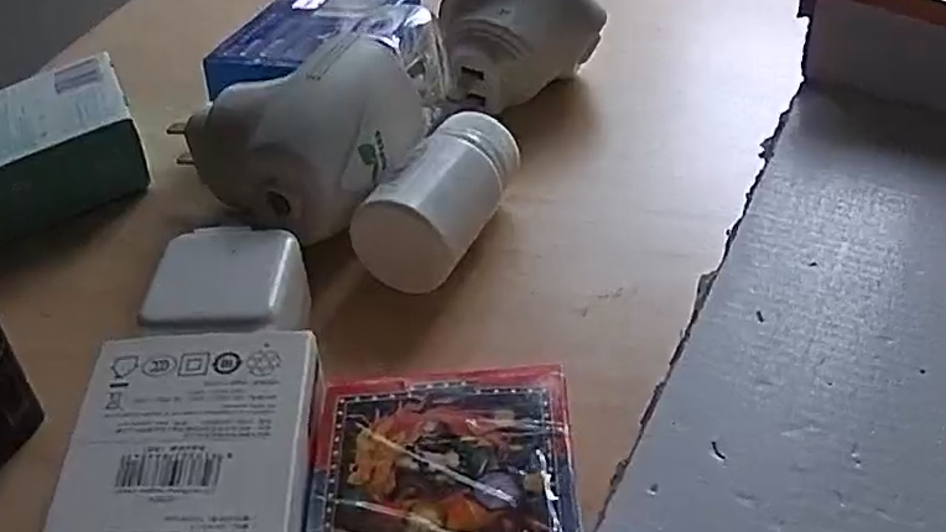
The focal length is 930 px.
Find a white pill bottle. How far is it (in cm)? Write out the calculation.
Location: (433, 199)
Edges: (405, 167), (477, 239)
Size in pixels = sqrt((477 - 405)**2 + (239 - 167)**2) = 102 px
True size ~ 2.9 cm
Distance from the camera = focal length * true size / size in pixels = 930 * 2.9 / 102 = 26.4 cm
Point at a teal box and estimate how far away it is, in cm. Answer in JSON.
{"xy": [19, 175], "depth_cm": 27.6}
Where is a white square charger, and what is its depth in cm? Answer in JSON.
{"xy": [229, 280], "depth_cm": 23.4}
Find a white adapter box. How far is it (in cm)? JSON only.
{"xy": [180, 459], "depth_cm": 17.9}
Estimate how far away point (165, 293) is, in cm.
23.0
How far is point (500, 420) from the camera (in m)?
0.194
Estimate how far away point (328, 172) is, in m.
0.258
